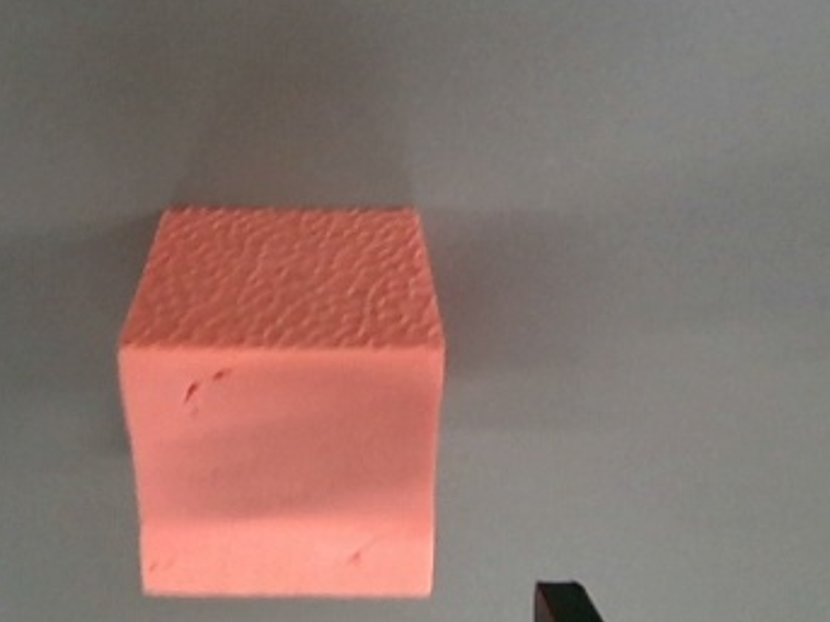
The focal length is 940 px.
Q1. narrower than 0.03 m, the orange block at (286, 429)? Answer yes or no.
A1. no

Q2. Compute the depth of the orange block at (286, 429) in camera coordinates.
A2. around 0.184 m

